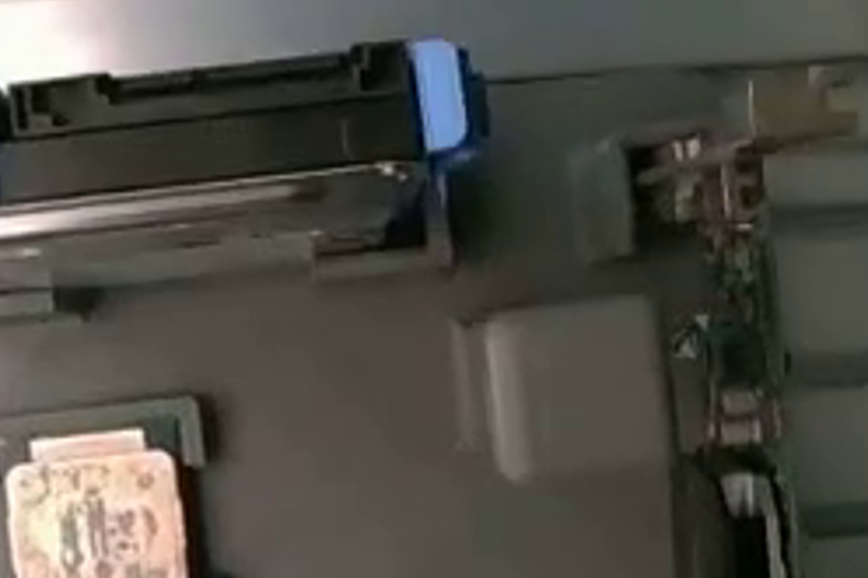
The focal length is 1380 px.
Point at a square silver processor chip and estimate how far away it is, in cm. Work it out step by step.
Pixel: (99, 541)
Opposite edges: (12, 541), (183, 524)
Span in pixels = √((183 - 12)² + (541 - 524)²) = 172 px
Actual span ≈ 4.3 cm
Distance from the camera = focal length · actual span / span in pixels = 1380 · 4.3 / 172 = 34.5 cm
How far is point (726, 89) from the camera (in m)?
0.369
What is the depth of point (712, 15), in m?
0.369
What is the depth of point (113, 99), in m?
0.212
